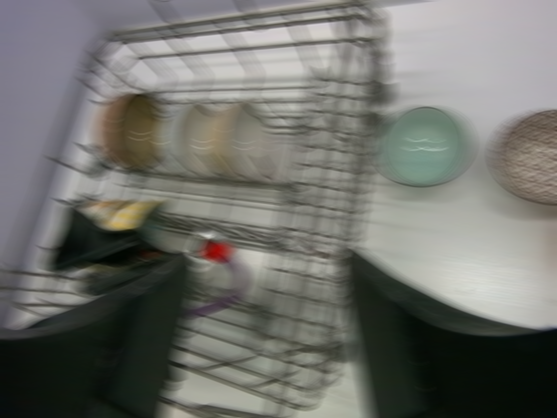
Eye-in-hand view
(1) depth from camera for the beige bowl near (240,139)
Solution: 507 mm.
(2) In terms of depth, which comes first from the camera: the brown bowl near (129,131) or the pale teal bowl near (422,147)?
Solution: The pale teal bowl.
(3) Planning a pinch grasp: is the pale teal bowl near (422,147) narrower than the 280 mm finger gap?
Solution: Yep.
